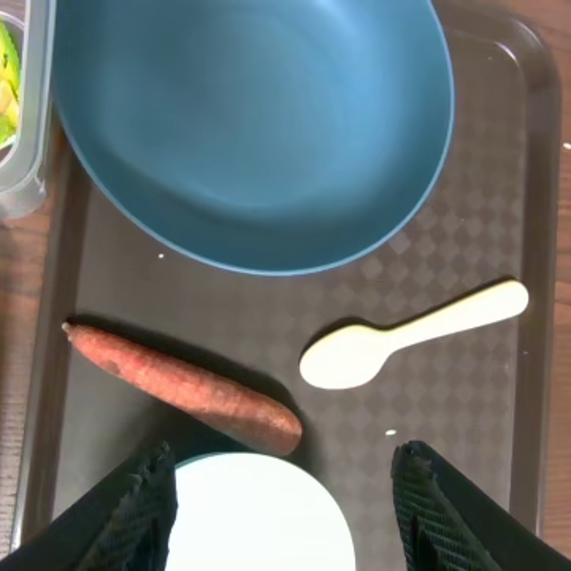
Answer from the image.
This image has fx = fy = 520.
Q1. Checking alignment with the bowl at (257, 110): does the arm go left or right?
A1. Left.

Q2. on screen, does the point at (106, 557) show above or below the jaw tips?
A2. Below.

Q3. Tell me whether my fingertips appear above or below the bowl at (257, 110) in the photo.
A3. Below.

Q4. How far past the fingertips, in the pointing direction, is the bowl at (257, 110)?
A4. Approx. 24.1 centimeters.

